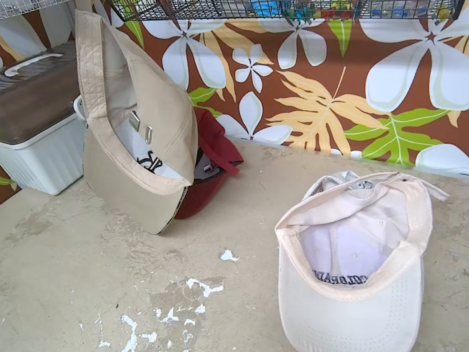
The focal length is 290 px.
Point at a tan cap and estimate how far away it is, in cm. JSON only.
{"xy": [129, 91], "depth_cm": 39.7}
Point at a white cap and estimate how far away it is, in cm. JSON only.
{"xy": [355, 234], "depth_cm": 46.0}
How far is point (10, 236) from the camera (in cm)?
58.0
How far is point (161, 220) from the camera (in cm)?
48.4
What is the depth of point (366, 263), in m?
0.427
